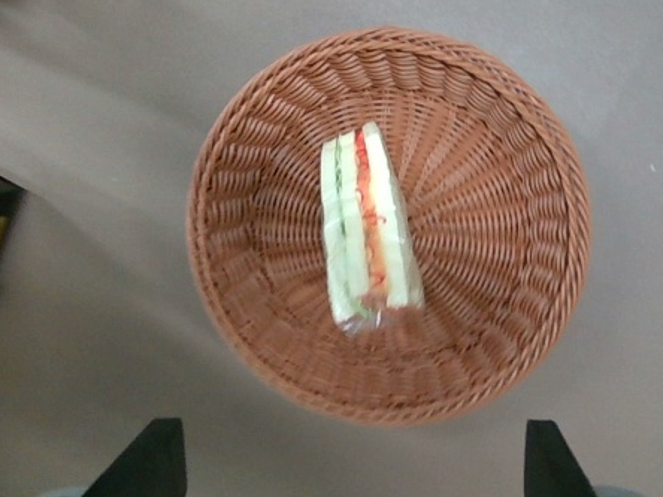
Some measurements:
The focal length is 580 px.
* **the basket @ 503,199 span across:** 11 in
* **the sandwich @ 366,229 observed depth:** 15 in
* **depth at the basket @ 503,199:** 18 in
